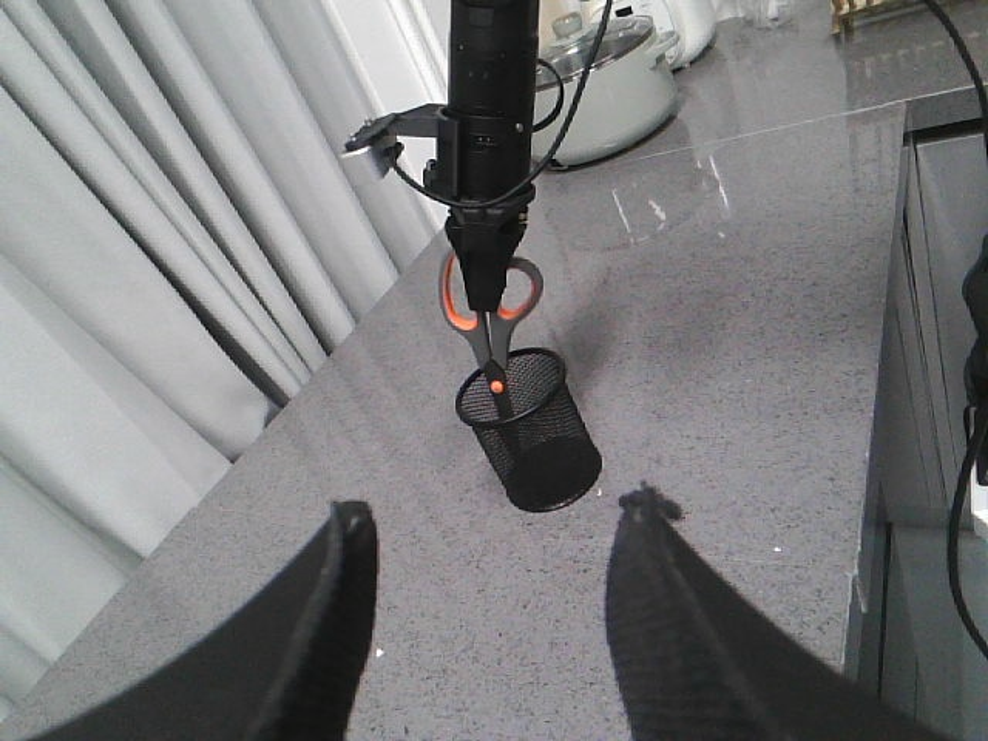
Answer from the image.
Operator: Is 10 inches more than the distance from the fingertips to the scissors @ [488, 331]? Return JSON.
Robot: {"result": false}
